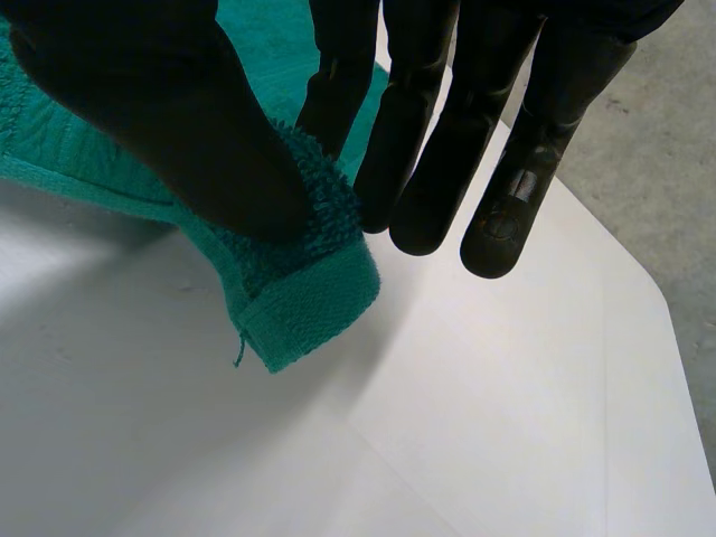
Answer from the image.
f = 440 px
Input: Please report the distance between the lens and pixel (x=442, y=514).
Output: 210 millimeters
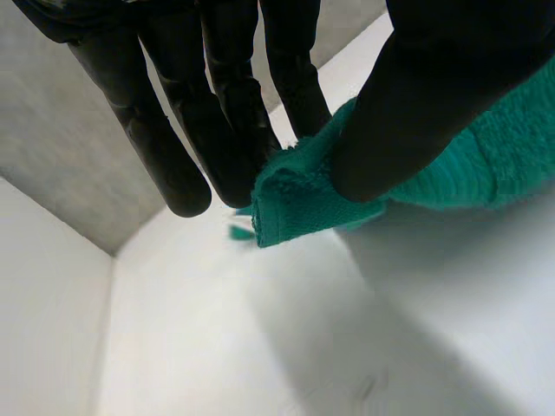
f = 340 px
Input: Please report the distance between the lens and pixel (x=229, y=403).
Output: 262 millimeters
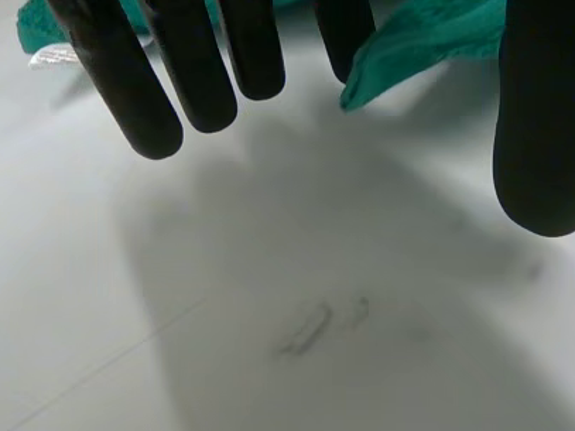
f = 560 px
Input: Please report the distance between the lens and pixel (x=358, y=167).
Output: 174 millimeters
